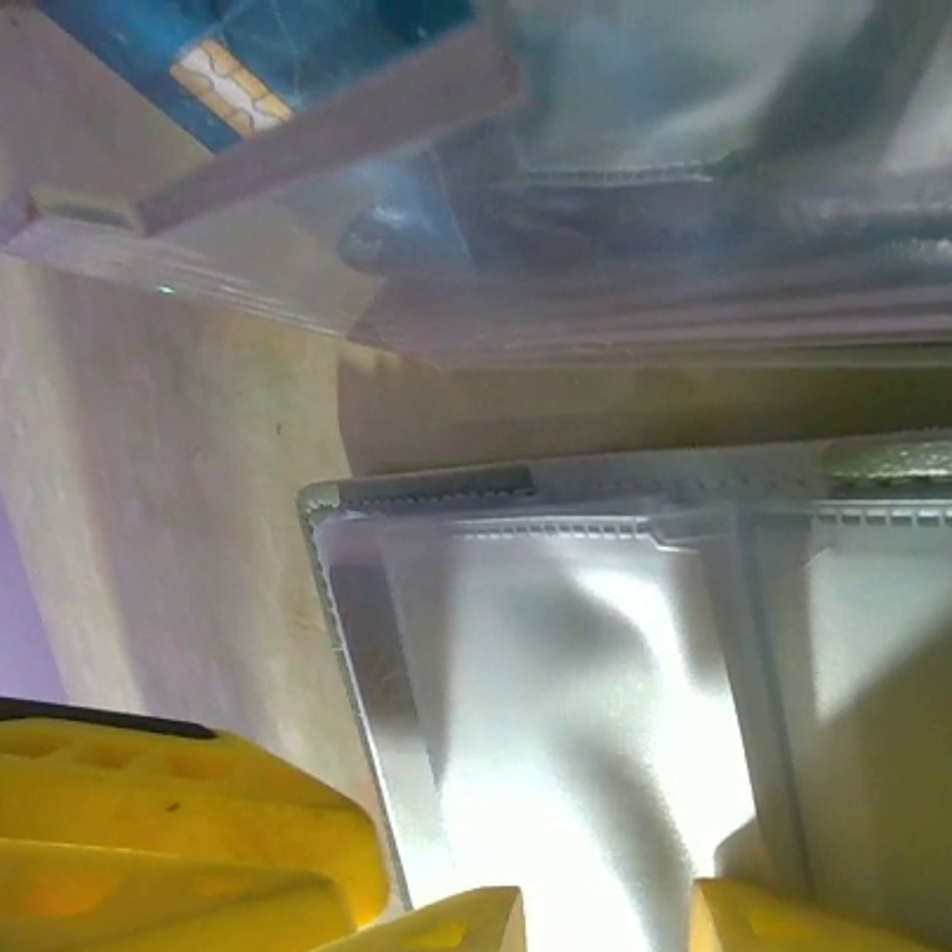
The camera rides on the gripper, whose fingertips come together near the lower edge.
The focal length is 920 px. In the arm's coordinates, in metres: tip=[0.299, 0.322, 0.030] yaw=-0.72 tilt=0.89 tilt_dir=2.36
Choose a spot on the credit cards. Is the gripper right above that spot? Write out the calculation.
Credit cards: pixel (305, 48)
Where the gripper would land: (689, 876)
Offset right in the picture ≈ -0.013 m
Offset up in the picture ≈ 0.079 m
Picture right, in the arm's axes = (cos(yaw), sin(yaw)) = (cos(-0.72), sin(-0.72)) = (0.752, -0.659)
Picture up, in the arm's axes = (-sin(yaw), cos(yaw)) = (0.659, 0.752)
Move = offset right × picture right + offset up × picture up = -0.013 × (0.752, -0.659) + 0.079 × (0.659, 0.752) = (0.042, 0.068) m
Goal = tip + move = (0.299, 0.322) + (0.042, 0.068) = (0.341, 0.390) m
Length of the move = √(0.042² + 0.068²) = 0.080 m
Lined up (within 0.02 m)? 0.080 ≥ 0.02, so no
